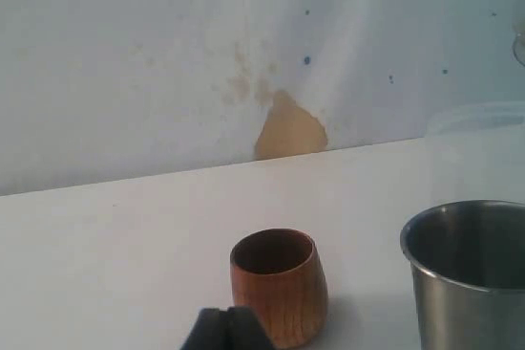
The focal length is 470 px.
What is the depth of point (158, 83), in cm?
69.7
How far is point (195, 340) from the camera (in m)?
0.096
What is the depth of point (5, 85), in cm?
73.2
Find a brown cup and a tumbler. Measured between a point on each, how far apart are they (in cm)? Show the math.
Brown cup: at (279, 285), depth ≈ 32.2 cm
Tumbler: at (472, 317), depth ≈ 22.2 cm
Difference across the image ≈ 7.7 cm
Depth difference = 32.2 - 22.2 = 10.0 cm
Distance = √(difference across the image² + depth difference²) = √(7.7² + 10.0²) = 12.6 cm
